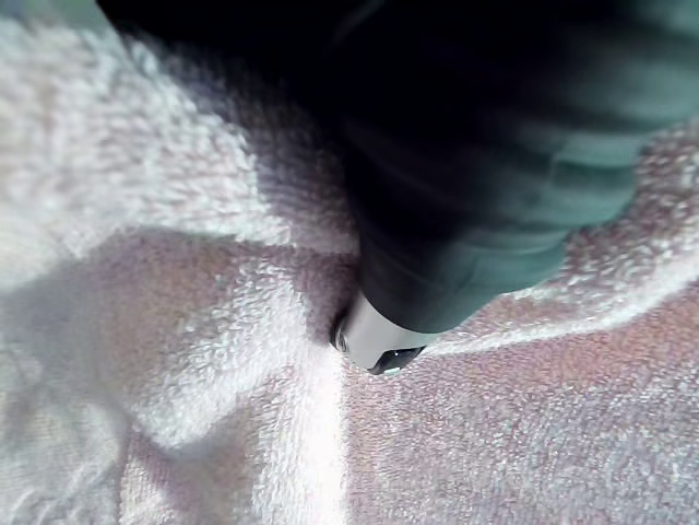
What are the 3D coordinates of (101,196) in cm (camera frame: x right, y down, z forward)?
(-6.2, -1.9, 7.9)

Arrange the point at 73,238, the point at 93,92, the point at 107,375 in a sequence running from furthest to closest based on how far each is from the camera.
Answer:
the point at 107,375 > the point at 73,238 > the point at 93,92

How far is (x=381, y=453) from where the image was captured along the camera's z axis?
0.127m

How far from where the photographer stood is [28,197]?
75 millimetres

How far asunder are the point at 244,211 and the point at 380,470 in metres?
0.109

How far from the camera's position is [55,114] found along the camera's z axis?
0.210ft

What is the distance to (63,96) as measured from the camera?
0.206 feet

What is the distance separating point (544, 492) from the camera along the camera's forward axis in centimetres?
11.9

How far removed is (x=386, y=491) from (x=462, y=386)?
5.2cm

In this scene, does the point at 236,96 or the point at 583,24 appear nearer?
the point at 583,24

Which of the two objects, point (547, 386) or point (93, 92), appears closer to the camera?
point (93, 92)

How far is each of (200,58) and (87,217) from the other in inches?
1.96

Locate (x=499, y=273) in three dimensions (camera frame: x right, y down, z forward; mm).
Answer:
(31, 0, 72)

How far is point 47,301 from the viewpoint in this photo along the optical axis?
0.326 ft

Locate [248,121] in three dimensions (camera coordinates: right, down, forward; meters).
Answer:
(-0.025, -0.035, 0.076)

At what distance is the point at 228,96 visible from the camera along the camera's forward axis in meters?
0.073

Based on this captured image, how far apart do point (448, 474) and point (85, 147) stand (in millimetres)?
150

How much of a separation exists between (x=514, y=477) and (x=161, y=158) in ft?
0.498

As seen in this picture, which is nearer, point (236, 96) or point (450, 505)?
point (236, 96)

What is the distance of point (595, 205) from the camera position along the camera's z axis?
0.060 m

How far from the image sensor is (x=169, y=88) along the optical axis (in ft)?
0.227

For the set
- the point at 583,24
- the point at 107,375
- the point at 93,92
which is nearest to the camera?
the point at 583,24
